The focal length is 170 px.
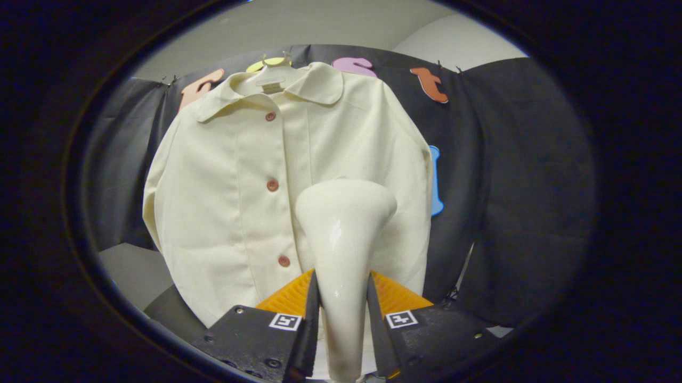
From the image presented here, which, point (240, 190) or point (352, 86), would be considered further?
point (352, 86)

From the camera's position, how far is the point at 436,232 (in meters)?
0.564

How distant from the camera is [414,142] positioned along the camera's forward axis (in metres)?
0.222

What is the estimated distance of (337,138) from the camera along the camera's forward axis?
206mm

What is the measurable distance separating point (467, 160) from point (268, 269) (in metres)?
0.790

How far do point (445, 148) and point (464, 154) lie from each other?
100mm

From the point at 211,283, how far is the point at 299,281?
150mm

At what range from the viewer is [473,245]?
0.651 meters

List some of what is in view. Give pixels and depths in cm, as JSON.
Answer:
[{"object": "cream shirt", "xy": [234, 181], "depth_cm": 17.5}, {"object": "glossy white garment steamer", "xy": [343, 223], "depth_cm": 12.9}]

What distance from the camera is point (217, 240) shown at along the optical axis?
162mm

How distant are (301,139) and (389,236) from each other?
17.2 centimetres

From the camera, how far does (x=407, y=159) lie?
0.218 metres

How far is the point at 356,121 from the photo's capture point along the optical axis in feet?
0.699

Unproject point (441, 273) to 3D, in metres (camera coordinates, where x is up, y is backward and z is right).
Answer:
(-0.366, -0.592, 0.411)

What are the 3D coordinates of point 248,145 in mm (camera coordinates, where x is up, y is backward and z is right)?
(74, -180, -116)

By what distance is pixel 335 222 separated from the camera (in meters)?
0.130

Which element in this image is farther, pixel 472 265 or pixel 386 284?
pixel 472 265
